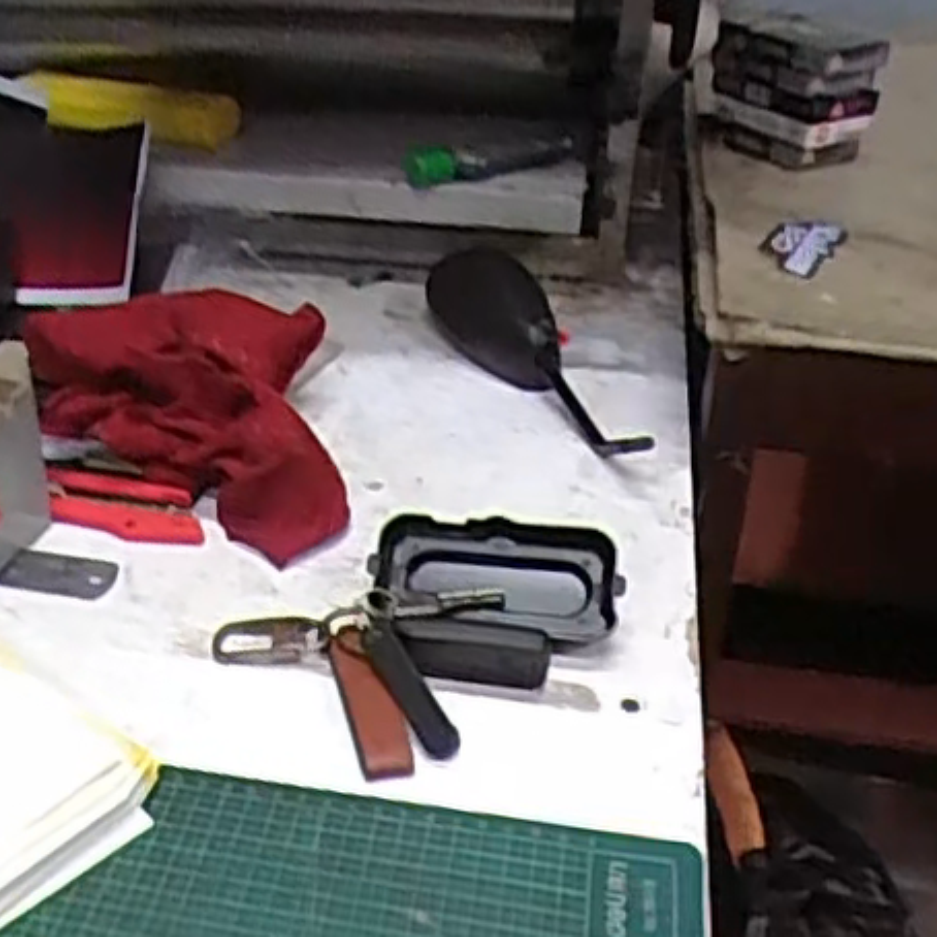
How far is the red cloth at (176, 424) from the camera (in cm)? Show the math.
Edge pixels: (21, 329), (326, 329)
Physical size ≈ 16.6 cm
Size in pixels = 326 - 21 = 305 px
Focal length ≈ 1250 px
Depth = focal length * physical size / size in pixels = 1250 * 16.6 / 305 = 68.0 cm
